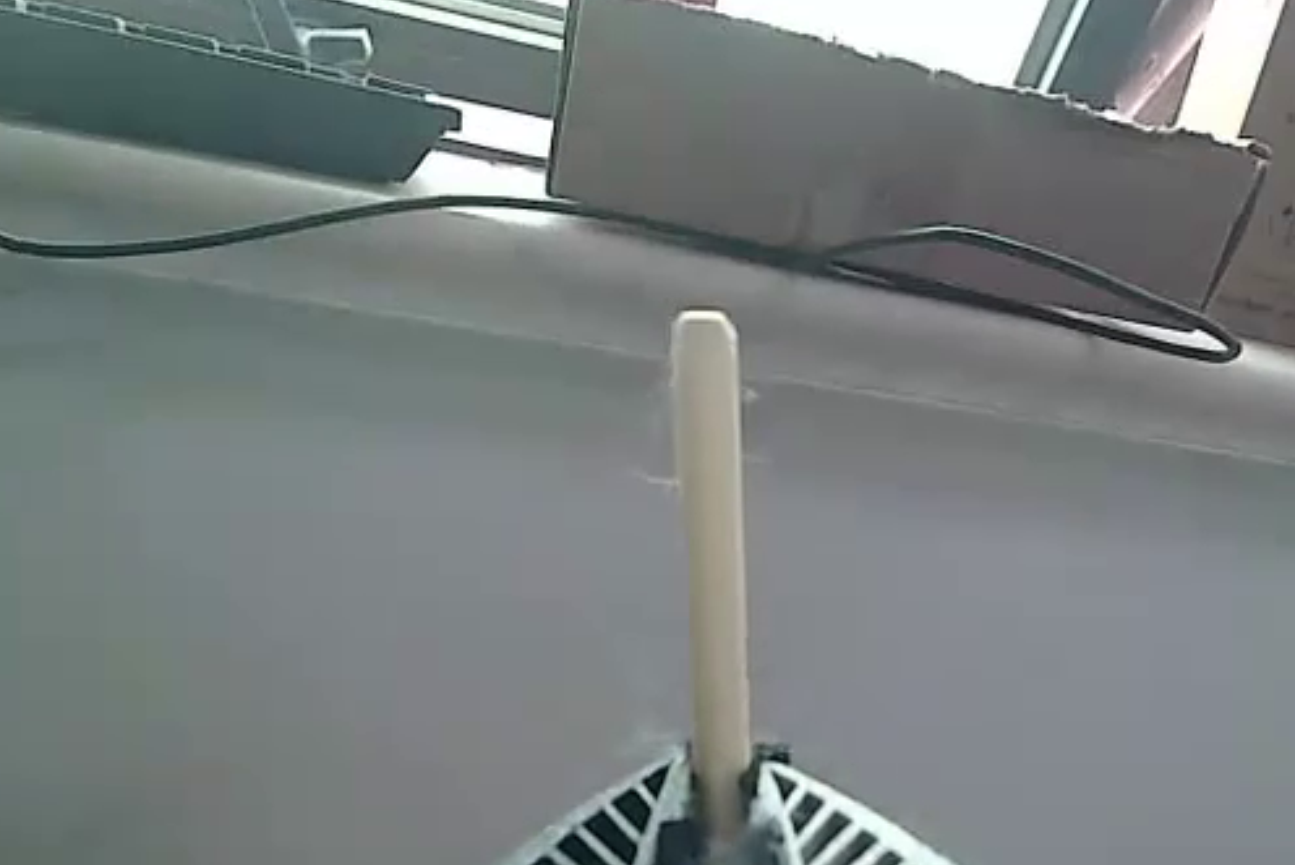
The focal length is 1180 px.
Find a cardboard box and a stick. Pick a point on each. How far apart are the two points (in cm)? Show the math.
Cardboard box: pixel (701, 118), depth ≈ 28.9 cm
Stick: pixel (706, 341), depth ≈ 11.7 cm
Difference across the image ≈ 9.2 cm
Depth difference = 28.9 - 11.7 = 17.2 cm
Total distance = √(difference across the image² + depth difference²) = √(9.2² + 17.2²) = 19.5 cm
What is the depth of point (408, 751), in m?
0.369
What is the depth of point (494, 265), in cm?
30.2
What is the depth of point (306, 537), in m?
0.338
